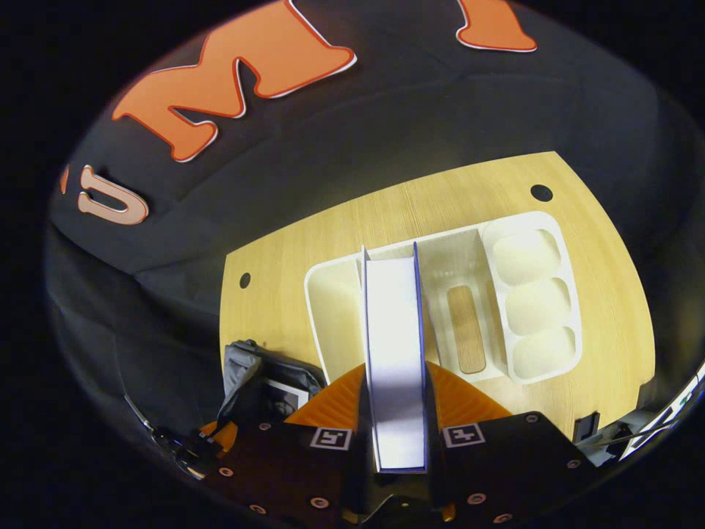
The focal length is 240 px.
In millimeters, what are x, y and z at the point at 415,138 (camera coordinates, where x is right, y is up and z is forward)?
(114, 288, 400)

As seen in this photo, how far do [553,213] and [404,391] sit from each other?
51.6cm

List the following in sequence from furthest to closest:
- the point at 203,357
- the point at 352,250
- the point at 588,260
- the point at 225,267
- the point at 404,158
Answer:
the point at 203,357 > the point at 225,267 > the point at 352,250 > the point at 404,158 > the point at 588,260

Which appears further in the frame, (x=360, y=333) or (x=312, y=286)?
(x=360, y=333)

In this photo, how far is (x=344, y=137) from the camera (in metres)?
0.390

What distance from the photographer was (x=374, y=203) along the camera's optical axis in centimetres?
58.9

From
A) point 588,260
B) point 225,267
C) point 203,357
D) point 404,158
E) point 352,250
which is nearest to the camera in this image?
point 588,260

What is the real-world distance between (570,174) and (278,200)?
76.1cm

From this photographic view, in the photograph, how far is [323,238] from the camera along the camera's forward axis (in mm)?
622

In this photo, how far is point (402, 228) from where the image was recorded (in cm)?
52.2

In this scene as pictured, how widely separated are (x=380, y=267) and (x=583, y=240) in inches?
19.02

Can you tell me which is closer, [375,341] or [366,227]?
[375,341]

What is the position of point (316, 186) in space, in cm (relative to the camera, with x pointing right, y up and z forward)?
(-9.1, 21.3, 54.1)

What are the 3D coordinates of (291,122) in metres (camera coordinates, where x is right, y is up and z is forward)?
(-0.117, 0.278, 0.334)

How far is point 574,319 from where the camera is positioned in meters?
0.175

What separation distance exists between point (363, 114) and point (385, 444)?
0.478 meters

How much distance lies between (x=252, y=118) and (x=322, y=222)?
1.264ft

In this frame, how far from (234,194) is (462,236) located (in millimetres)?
511

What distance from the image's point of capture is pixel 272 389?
48.0cm

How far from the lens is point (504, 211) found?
42.2 centimetres

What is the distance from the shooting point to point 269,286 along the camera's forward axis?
647mm

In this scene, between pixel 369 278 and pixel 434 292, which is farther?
pixel 434 292

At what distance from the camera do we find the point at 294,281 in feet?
1.997
